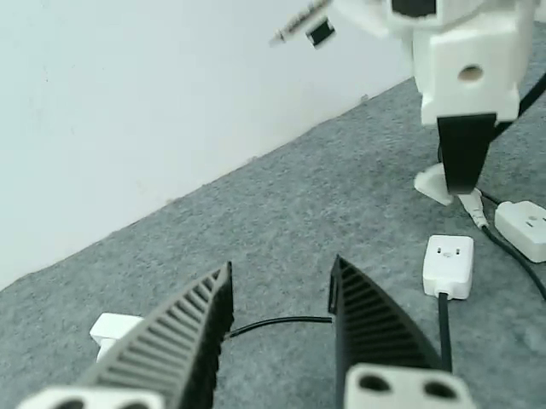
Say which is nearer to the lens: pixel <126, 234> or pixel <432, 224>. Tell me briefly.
Looking at pixel <126, 234> and pixel <432, 224>, the camera sits closer to pixel <432, 224>.
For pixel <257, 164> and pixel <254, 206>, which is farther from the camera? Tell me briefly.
In this photo, of pixel <257, 164> and pixel <254, 206>, the more distant one is pixel <257, 164>.
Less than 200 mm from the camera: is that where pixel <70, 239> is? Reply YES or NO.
NO.
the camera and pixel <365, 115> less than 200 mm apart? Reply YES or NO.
NO.
